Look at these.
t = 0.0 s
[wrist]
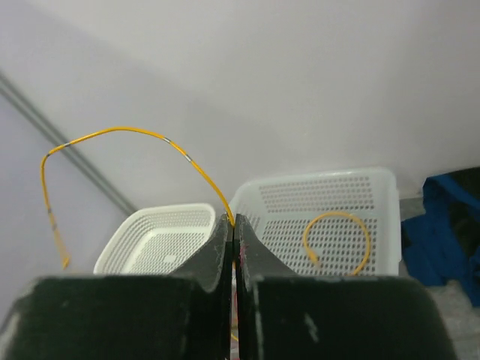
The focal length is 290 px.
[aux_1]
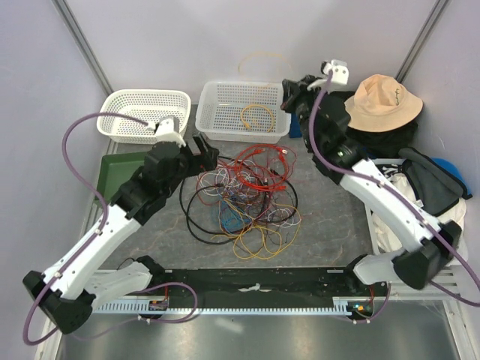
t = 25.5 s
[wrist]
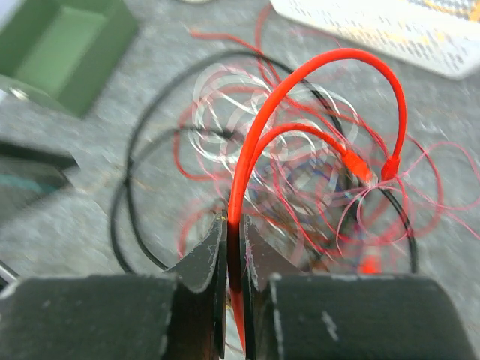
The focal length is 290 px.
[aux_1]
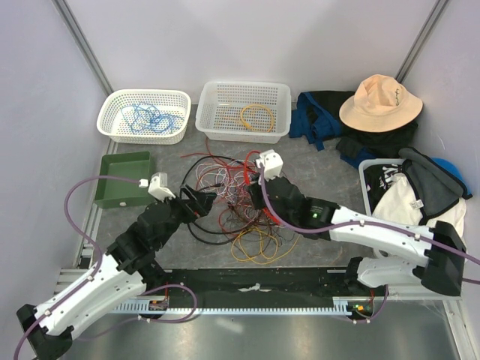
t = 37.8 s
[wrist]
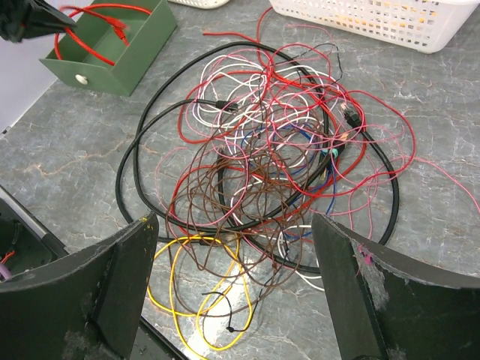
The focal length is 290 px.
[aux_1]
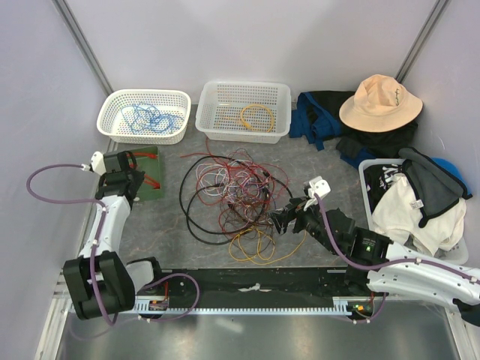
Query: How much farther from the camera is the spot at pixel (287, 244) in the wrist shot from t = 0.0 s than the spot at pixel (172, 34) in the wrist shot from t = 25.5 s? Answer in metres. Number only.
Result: 0.181
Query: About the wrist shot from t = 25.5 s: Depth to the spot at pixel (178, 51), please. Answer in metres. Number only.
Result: 0.461
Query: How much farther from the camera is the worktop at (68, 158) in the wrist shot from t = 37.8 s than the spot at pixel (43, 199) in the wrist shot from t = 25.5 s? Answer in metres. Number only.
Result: 0.338
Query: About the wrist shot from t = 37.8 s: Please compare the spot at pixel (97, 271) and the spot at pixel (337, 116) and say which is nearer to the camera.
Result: spot at pixel (97, 271)
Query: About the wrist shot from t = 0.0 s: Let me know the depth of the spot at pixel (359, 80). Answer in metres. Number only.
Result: 0.492
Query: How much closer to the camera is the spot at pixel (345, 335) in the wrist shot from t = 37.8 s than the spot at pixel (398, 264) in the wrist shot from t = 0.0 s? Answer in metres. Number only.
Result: 0.313
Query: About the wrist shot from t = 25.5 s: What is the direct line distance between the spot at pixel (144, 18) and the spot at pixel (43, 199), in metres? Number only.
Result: 0.453
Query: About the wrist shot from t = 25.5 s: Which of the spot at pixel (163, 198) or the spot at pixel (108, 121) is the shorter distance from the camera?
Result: spot at pixel (163, 198)
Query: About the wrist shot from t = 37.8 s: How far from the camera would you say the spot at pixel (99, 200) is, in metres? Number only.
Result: 0.433
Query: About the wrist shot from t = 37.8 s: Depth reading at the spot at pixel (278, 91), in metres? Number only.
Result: 0.429
